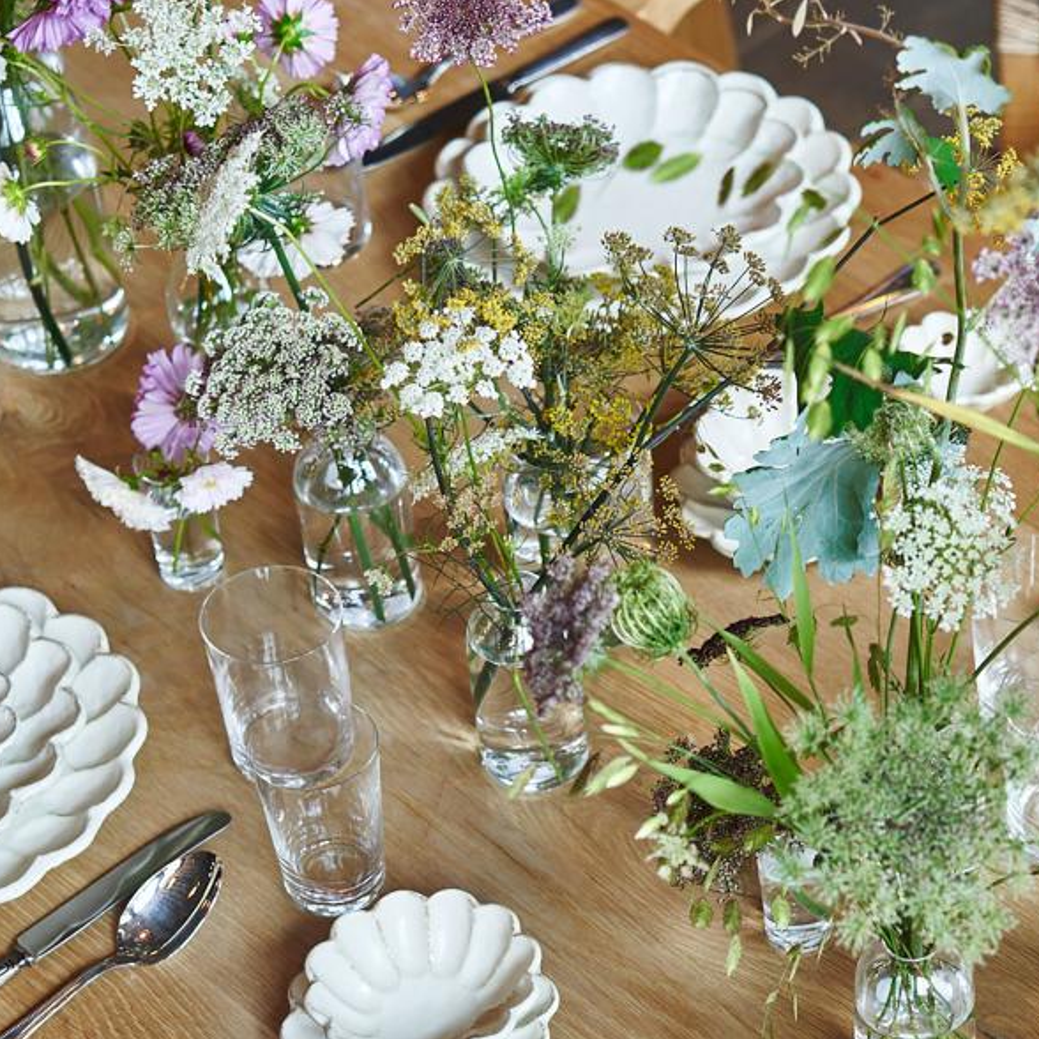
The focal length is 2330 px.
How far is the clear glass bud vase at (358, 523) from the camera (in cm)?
153.2
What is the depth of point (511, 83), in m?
1.879
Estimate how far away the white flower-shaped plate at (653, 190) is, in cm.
181.8
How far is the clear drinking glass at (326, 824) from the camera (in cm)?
136.1
